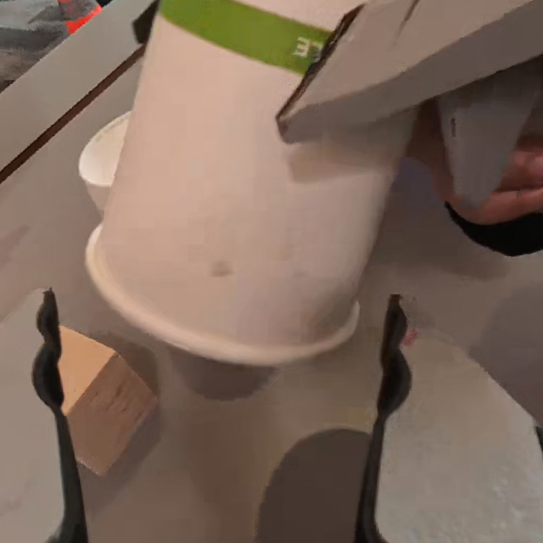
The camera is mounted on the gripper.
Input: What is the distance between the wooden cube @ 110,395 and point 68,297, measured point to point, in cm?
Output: Approx. 13.6 cm.
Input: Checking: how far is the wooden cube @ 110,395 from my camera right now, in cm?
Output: Approx. 26.3 cm.
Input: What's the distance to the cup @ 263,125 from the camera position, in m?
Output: Approx. 0.120 m.
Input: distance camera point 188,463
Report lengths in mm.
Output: Approx. 262 mm.
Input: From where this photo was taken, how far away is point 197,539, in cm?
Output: Approx. 23.4 cm.
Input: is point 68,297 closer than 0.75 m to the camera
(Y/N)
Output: Y.
